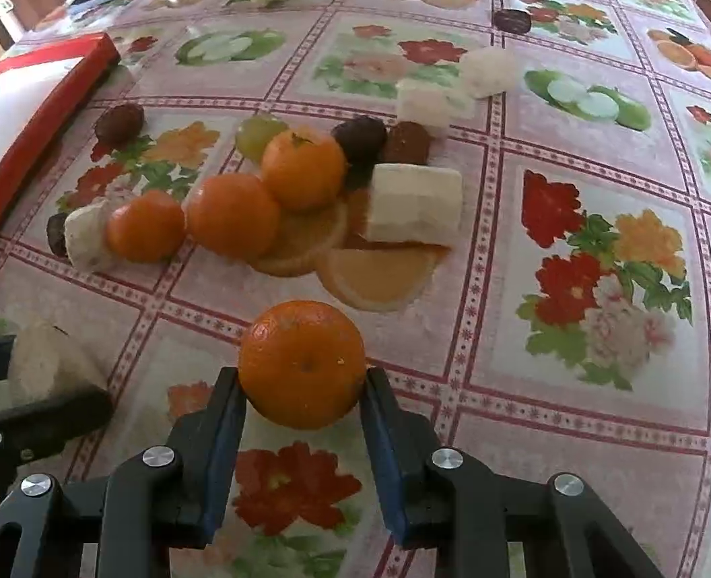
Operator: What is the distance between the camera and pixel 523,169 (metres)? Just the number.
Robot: 0.179
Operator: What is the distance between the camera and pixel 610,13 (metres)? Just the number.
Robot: 0.255
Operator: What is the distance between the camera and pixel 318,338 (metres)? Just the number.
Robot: 0.106
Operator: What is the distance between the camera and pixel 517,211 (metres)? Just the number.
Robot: 0.169
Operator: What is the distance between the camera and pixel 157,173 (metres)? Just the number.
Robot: 0.192
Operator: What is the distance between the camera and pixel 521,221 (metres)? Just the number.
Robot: 0.166
